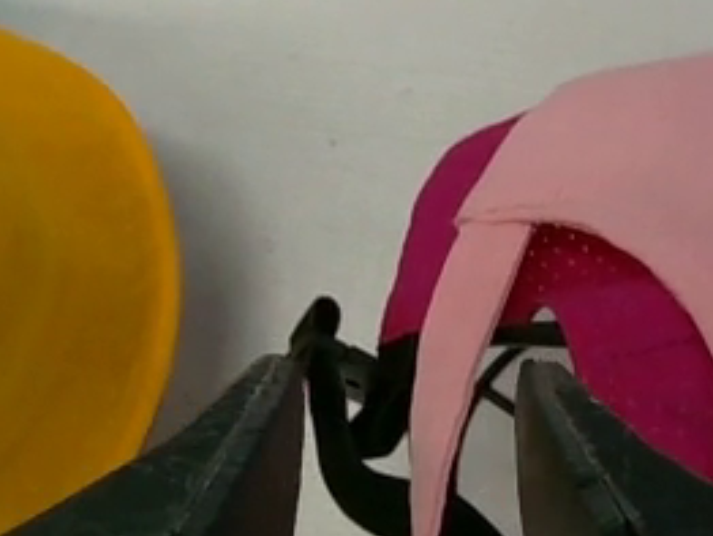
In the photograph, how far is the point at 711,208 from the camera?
20.1 centimetres

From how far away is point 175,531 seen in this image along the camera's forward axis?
85 mm

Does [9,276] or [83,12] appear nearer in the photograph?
[9,276]

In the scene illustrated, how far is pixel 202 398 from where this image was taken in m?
0.445

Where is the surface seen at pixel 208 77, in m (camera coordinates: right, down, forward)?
(-0.065, -0.085, 0.477)

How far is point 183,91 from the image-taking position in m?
0.476

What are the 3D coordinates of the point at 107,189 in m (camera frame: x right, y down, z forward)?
(-0.082, -0.026, 0.358)

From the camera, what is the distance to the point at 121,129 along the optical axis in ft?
1.231

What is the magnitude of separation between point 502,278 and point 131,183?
18.8 cm

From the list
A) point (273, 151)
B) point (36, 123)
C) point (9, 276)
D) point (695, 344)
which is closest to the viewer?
point (695, 344)

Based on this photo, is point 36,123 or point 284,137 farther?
point 284,137

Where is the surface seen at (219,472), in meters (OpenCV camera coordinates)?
(-0.012, 0.018, 0.099)

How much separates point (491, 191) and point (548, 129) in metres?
0.019

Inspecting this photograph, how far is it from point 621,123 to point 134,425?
20.2 centimetres

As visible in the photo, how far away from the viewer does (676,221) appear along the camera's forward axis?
20.1 cm

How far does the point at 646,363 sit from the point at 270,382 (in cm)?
8.8

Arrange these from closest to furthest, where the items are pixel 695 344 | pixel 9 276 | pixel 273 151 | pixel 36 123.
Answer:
1. pixel 695 344
2. pixel 9 276
3. pixel 36 123
4. pixel 273 151

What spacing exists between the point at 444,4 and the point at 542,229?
0.912 feet

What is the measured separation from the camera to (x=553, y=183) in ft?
0.716

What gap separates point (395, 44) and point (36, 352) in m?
0.231

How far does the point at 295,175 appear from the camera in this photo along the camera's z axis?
1.516ft

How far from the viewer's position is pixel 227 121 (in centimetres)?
47.1
